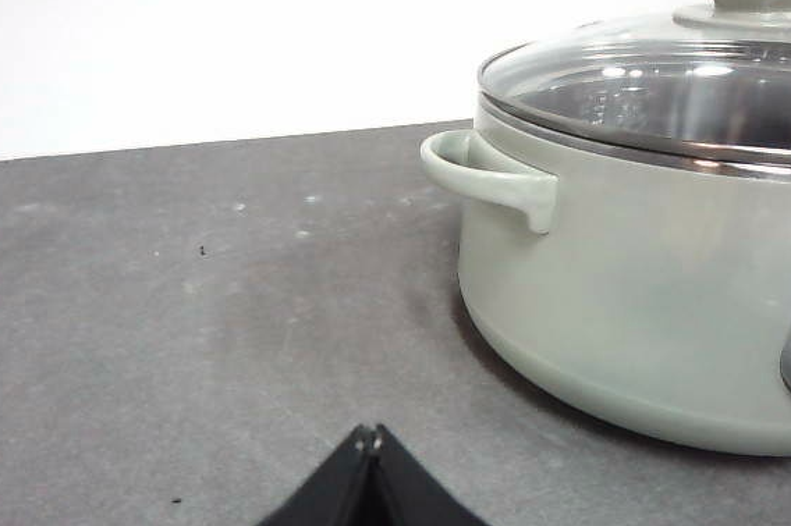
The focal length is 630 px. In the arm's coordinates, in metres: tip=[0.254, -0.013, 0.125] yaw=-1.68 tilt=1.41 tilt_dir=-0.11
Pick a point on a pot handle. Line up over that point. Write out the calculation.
Pot handle: at (521, 188)
Where the gripper would land: below the image
Offset right in the image: about 0.060 m
Offset up in the image: about 0.136 m
Image right, in the arm's axes = (cos(yaw), sin(yaw)) = (cos(-1.68), sin(-1.68)) = (-0.109, -0.994)
Image up, in the arm's axes = (-sin(yaw), cos(yaw)) = (0.994, -0.109)
Move = offset right * image right + offset up * image up = 0.060 * (-0.109, -0.994) + 0.136 * (0.994, -0.109) = (0.129, -0.074) m
New position = tip + move = (0.254, -0.013) + (0.129, -0.074) = (0.383, -0.087) m
Distance to move = sqrt(0.129^2 + (-0.074)^2) = 0.149 m
Lined up to begin with (within 0.02 m)? 0.149 >= 0.02, so no
